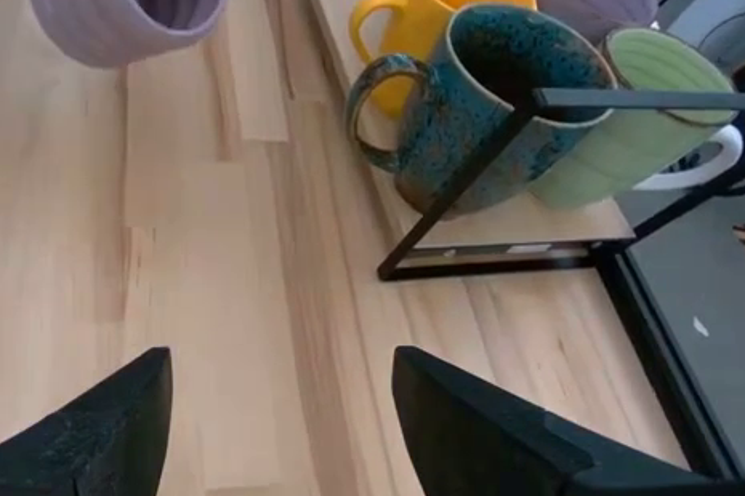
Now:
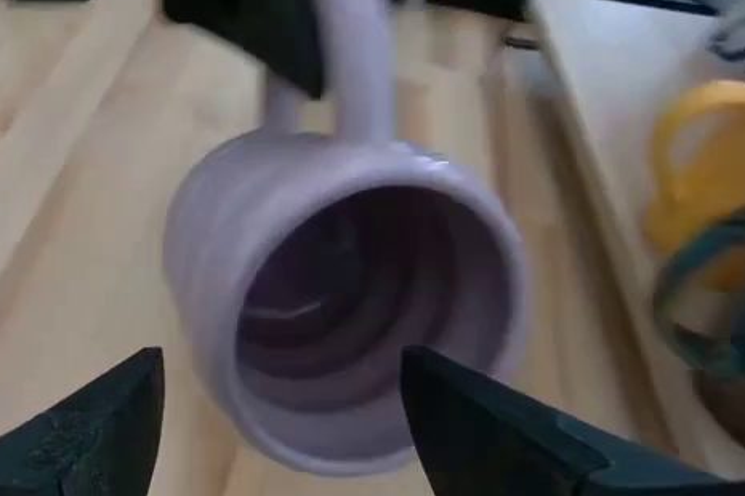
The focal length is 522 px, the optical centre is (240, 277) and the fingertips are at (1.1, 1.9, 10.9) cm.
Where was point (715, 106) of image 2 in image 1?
[379, 6]
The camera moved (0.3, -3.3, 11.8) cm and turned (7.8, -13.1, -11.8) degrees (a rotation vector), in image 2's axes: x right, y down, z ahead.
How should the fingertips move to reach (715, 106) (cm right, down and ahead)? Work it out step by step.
Match in image 1: (379, 6)
Lens distortion: small
With the camera's turn undone = (379, 6) rotated by (-7.8, 13.1, 11.8) degrees = (554, 115)
Disparity in x = 554 − 715 = -161 px
Pixels from centre = 554 − 240 = 314 px
Depth = (focal length × move right − pixels from centre × move ahead) ÷ disparity = (522 × 0.3 − 314 × 11.8) ÷ (-161) = (156.6 − 3705.2) ÷ (-161) = -3548.6 ÷ (-161) = 22.0 cm
Right of the camera ≈ 20.3 cm
Down from the camera ≈ -7.3 cm
Offset = (right, down, depth) − fingertips = (20.3, -7.3, 22.0) − (1.1, 1.9, 10.9) = (19.2, -9.2, 11.1) cm
Would the fingertips close on that exact spot? no
